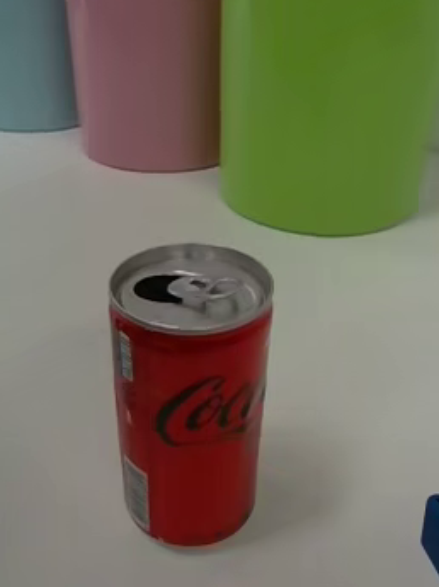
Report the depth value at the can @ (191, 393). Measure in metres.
0.204 m.
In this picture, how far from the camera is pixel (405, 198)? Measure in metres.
0.477 m.
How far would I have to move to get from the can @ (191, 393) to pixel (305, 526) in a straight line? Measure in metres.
0.090 m.
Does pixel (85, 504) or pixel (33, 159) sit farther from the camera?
Pixel (33, 159).
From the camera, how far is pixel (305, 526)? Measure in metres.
0.257 m.
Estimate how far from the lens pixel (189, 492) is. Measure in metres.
0.228 m.
